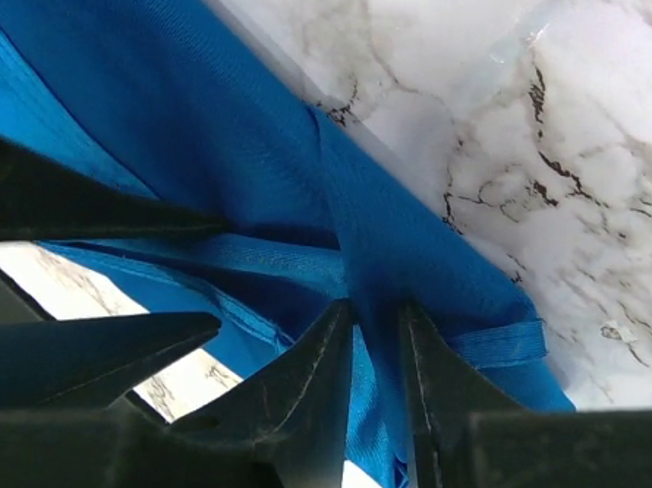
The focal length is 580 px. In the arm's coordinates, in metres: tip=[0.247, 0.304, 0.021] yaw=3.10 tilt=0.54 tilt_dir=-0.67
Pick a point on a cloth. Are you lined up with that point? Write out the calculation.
Cloth: pixel (71, 44)
Spot straight below the gripper: (376, 313)
Gap right in the picture ≈ -0.095 m
Gap up in the picture ≈ 0.058 m
Picture right, in the arm's axes = (cos(yaw), sin(yaw)) = (cos(3.10), sin(3.10)) = (-0.999, 0.042)
Picture up, in the arm's axes = (-sin(yaw), cos(yaw)) = (-0.042, -0.999)
Move = gap right × picture right + gap up × picture up = -0.095 × (-0.999, 0.042) + 0.058 × (-0.042, -0.999) = (0.092, -0.062) m
New position = tip + move = (0.247, 0.304) + (0.092, -0.062) = (0.339, 0.242) m
Length of the move = √(0.092² + (-0.062)²) = 0.111 m
Lined up (within 0.02 m)? 0.111 ≥ 0.02, so no
